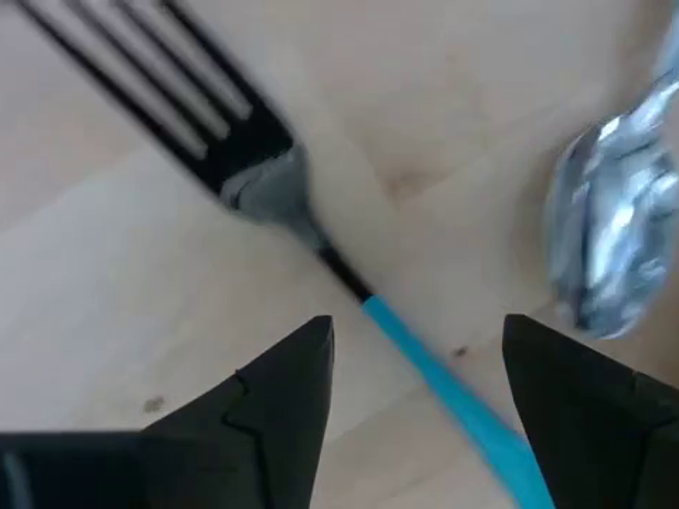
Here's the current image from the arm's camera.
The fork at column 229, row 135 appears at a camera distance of 11 cm.
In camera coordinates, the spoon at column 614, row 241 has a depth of 11 cm.
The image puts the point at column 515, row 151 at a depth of 12 cm.
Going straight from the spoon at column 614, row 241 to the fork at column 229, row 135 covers 10 cm.
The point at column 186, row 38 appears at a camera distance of 11 cm.
